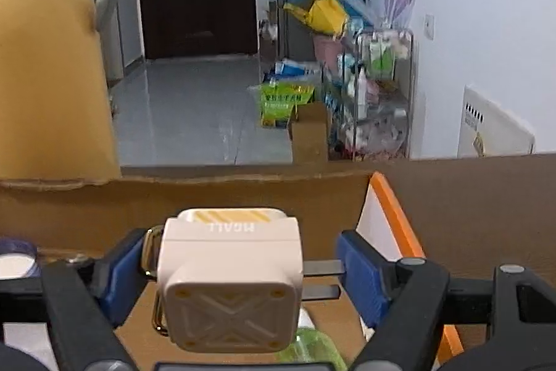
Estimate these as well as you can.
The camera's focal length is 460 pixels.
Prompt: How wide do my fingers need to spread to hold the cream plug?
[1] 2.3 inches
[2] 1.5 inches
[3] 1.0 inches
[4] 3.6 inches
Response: 2

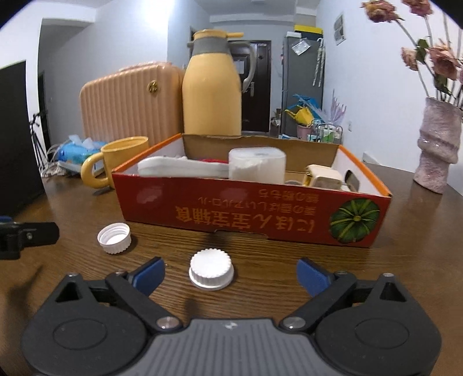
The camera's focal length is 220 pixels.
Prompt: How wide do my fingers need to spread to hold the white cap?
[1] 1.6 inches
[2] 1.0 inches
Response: 1

